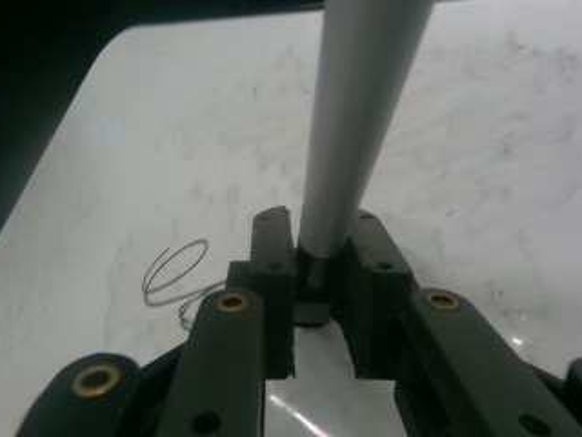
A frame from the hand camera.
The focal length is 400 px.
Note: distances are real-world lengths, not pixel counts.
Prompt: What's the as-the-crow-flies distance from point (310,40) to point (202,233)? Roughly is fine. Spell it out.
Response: nine centimetres

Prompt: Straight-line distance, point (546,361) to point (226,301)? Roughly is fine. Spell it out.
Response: seven centimetres

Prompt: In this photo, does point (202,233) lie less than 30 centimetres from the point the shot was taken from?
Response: yes

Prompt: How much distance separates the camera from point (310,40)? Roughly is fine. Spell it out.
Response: seventeen centimetres

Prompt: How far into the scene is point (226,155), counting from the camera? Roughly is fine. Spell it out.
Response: sixteen centimetres

